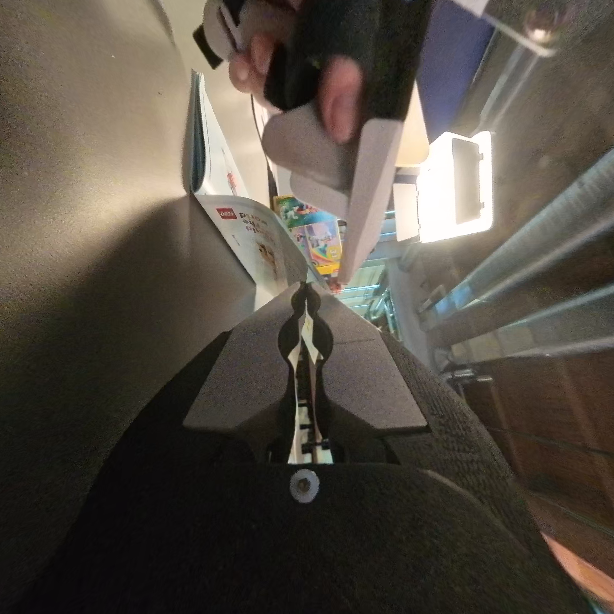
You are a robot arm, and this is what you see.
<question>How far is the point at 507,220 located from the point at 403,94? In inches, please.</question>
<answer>154.5 inches.</answer>
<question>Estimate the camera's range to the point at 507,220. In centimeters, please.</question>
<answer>307.9 centimeters.</answer>
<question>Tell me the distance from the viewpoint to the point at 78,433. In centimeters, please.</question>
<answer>7.8 centimeters.</answer>
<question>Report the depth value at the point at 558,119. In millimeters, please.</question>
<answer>2307 millimeters.</answer>
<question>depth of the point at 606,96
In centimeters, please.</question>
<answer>195.0 centimeters.</answer>
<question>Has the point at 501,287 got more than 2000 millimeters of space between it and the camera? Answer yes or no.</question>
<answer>Yes.</answer>
